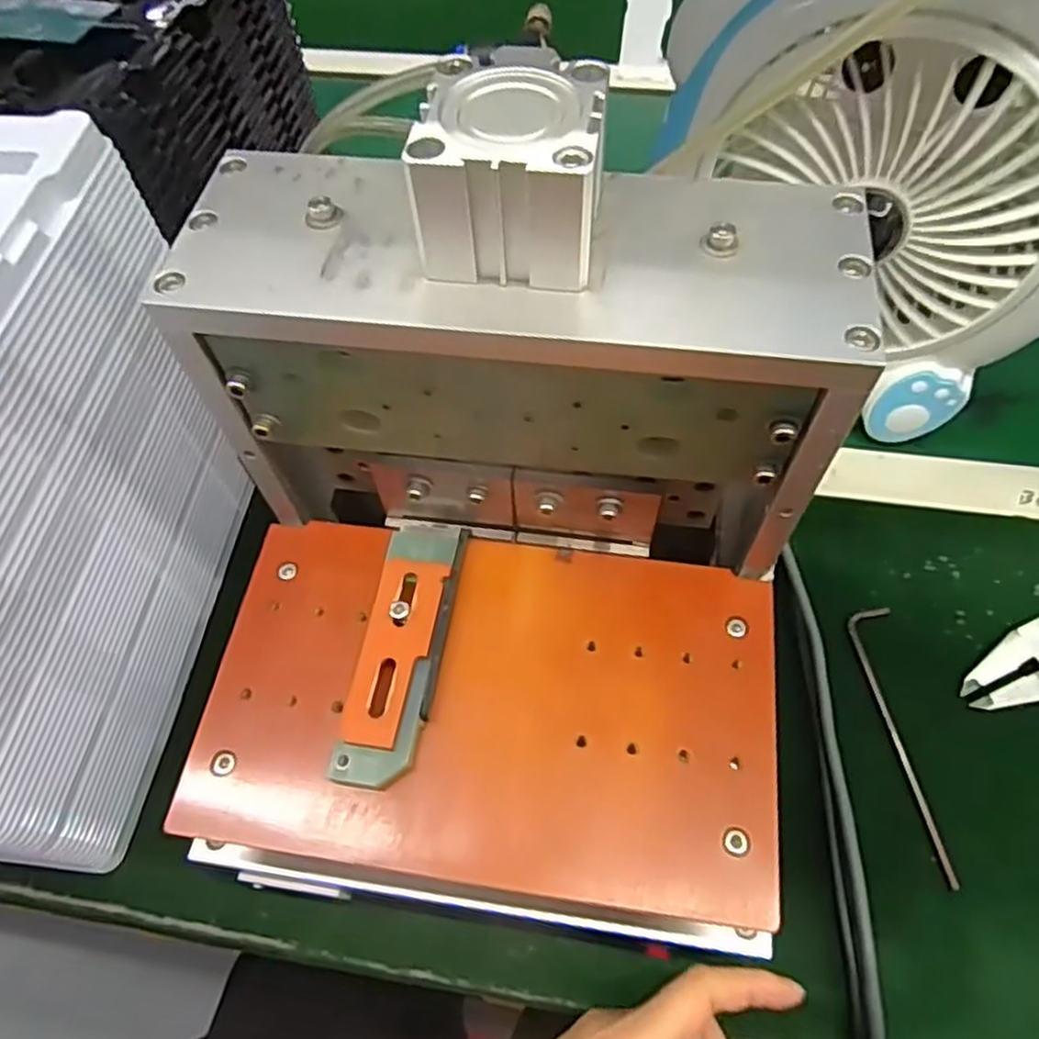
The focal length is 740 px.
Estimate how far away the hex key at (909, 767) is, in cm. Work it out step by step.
Edge pixels: (875, 608), (948, 888)
Actual span ≈ 15.3 cm
Apparent span = sqrt((948 - 875)^2 + (888 - 608)^2) = 289 px
Distance = focal length * actual span / apparent span = 740 * 15.3 / 289 = 39.2 cm
